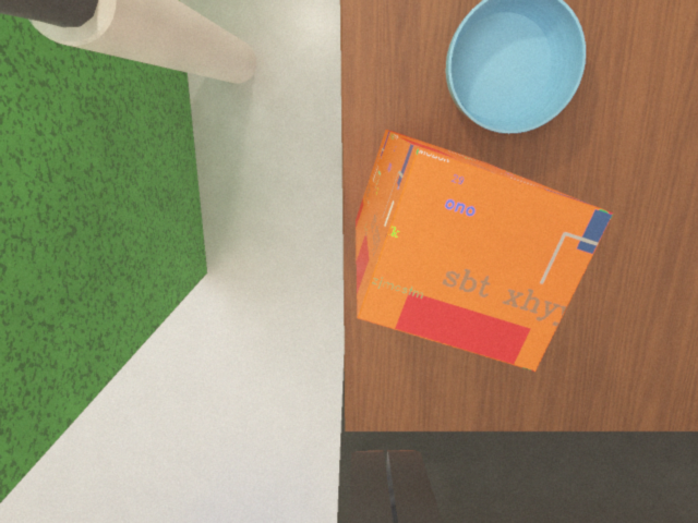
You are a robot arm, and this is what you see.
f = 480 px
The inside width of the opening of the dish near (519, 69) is 11.4 cm.
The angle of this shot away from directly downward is 17 deg.
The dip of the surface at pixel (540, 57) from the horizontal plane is 0 deg.
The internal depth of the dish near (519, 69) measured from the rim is 4.7 cm.
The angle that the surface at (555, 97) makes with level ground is 80 deg.
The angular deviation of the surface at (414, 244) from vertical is 90 deg.
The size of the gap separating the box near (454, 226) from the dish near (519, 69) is 2.9 cm.
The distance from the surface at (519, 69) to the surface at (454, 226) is 29.1 cm.
